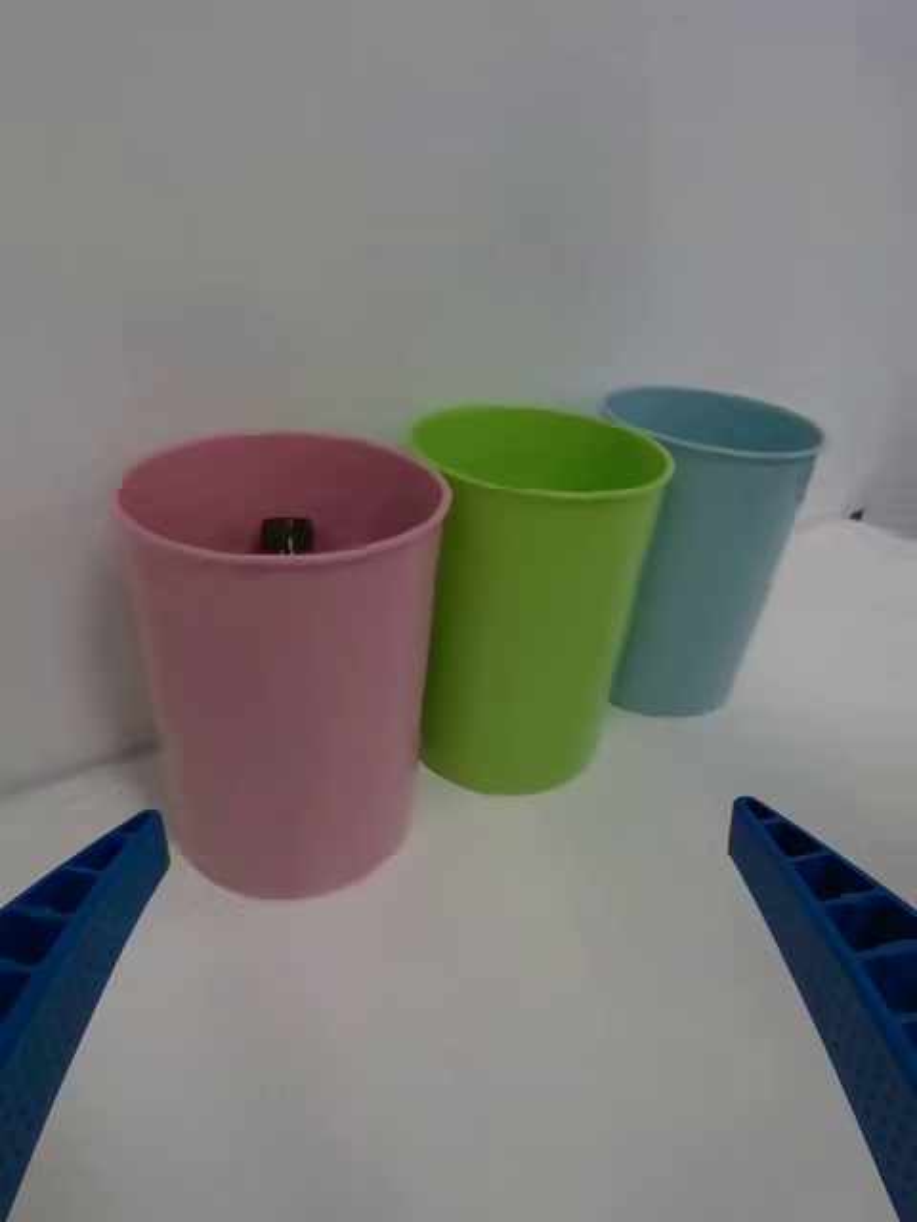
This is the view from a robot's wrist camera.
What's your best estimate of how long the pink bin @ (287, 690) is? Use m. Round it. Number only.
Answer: 0.27
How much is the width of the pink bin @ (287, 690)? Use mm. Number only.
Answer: 142
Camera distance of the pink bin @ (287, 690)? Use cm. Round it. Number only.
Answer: 35
